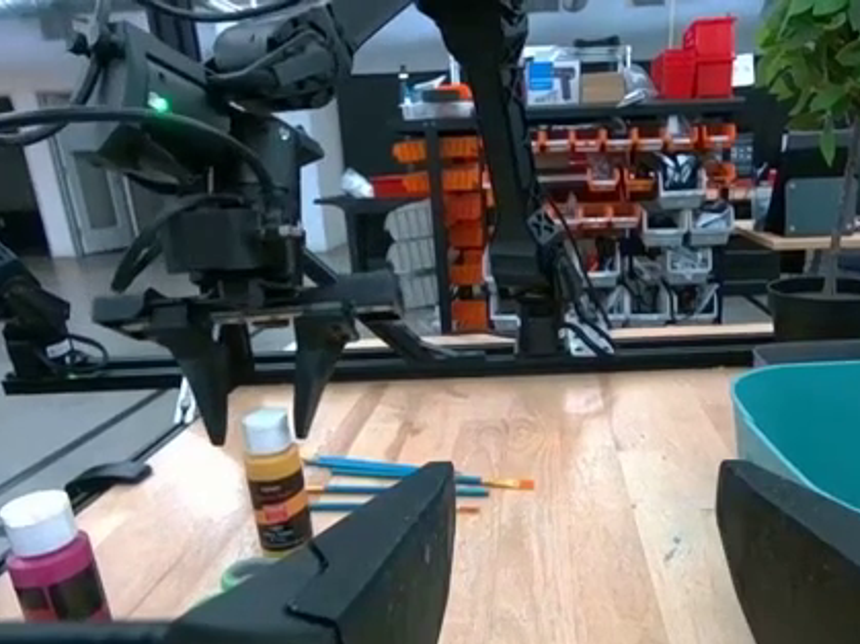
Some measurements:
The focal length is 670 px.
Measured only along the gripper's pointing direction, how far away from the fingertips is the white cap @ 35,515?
0.128 metres
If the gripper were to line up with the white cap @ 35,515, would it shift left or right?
Left
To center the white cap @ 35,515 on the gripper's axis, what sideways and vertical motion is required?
Left: 0.202 metres; down: 0.089 metres
